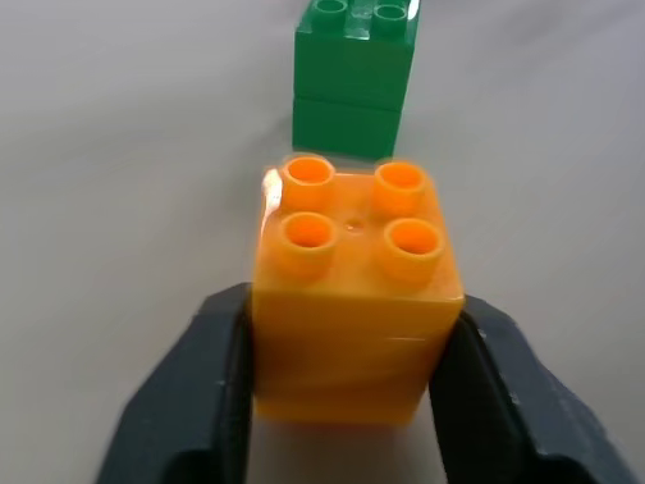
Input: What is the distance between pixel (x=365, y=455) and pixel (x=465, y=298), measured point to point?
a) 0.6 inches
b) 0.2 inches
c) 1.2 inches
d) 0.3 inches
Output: c)
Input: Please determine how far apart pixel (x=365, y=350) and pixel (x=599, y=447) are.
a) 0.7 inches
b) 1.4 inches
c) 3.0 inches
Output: b)
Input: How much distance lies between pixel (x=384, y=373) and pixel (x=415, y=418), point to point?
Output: 0.5 inches
